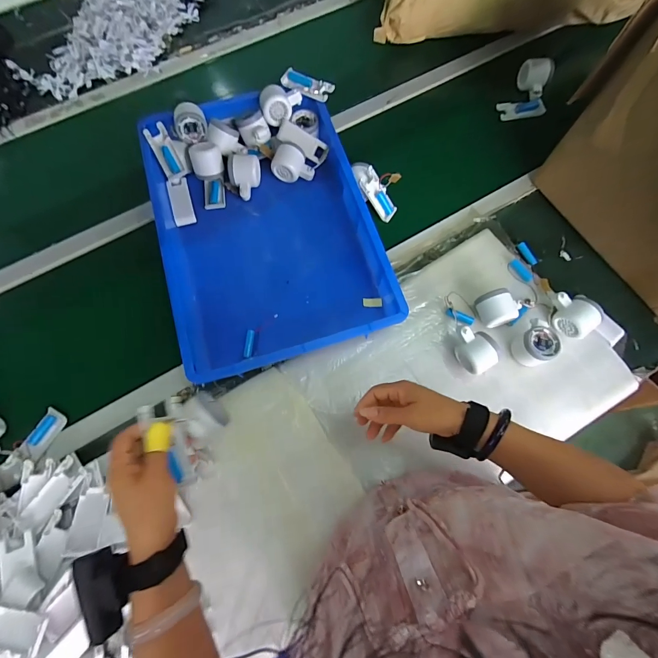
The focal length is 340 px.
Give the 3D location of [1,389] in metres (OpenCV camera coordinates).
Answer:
(-0.601, 0.112, 0.622)

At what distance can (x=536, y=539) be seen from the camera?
0.247 meters

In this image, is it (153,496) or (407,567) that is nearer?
(407,567)

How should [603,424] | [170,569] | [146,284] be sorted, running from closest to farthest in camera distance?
[170,569], [146,284], [603,424]

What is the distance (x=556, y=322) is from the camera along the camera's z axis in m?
0.606

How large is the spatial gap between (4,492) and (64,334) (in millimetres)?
273

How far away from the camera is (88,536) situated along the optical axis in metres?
0.462

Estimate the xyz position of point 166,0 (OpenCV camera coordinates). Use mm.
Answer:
(-398, -806, 832)

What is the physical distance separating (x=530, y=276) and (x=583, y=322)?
0.116 meters

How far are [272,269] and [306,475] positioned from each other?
0.368 metres

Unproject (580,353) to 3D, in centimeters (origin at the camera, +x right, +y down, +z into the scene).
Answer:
(43.5, 4.3, 58.7)

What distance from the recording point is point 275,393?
22.70 inches

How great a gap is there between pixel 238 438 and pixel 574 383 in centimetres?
57.1

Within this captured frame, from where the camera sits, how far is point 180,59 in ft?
2.650

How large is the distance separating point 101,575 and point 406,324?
1.709 ft

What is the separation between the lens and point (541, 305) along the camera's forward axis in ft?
2.019

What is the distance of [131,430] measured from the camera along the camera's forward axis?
0.368 metres

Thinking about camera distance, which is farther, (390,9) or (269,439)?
(390,9)

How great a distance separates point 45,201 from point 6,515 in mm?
600

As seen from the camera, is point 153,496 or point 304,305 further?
point 304,305

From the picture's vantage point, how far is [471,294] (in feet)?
2.048

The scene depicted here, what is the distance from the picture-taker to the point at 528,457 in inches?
15.41

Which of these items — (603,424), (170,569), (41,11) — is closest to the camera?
(170,569)
